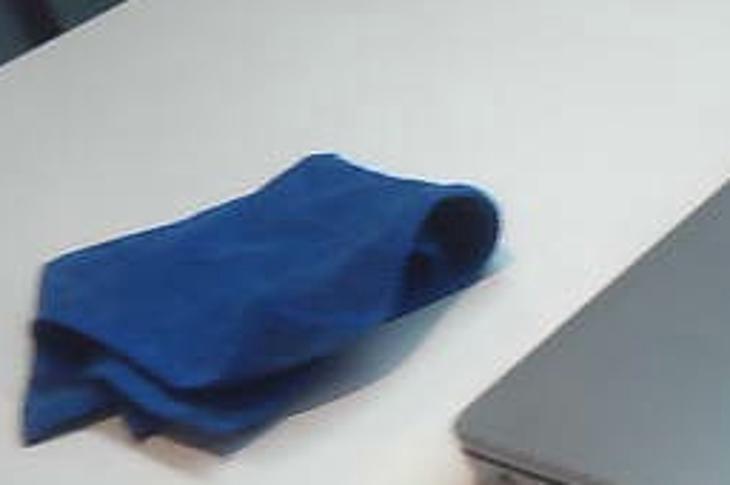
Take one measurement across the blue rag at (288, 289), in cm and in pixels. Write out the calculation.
Physical size ≈ 18.8 cm
Endpoints: (25, 396), (494, 207)
Apparent size = √((494 − 25)² + (396 − 207)²) = 506 px
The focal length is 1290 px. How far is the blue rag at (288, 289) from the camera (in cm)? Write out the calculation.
Distance from the camera = focal length × physical size / apparent size = 1290 × 18.8 / 506 = 47.9 cm
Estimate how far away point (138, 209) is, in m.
0.626
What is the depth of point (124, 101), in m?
0.783
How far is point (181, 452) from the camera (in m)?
0.425
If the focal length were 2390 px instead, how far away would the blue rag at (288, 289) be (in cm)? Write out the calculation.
Distance from the camera = focal length × physical size / apparent size = 2390 × 18.8 / 506 = 88.8 cm
